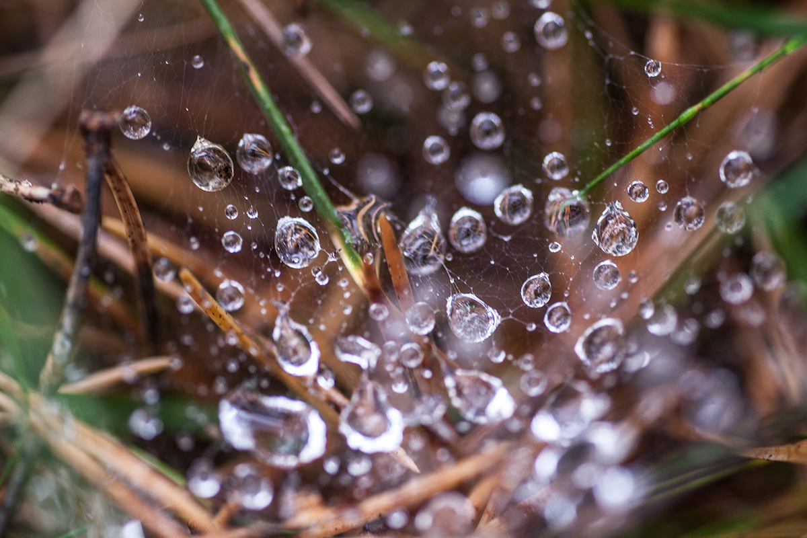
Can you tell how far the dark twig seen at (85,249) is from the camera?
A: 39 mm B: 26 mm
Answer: B
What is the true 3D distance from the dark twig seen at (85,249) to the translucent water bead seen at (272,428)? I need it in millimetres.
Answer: 11 mm
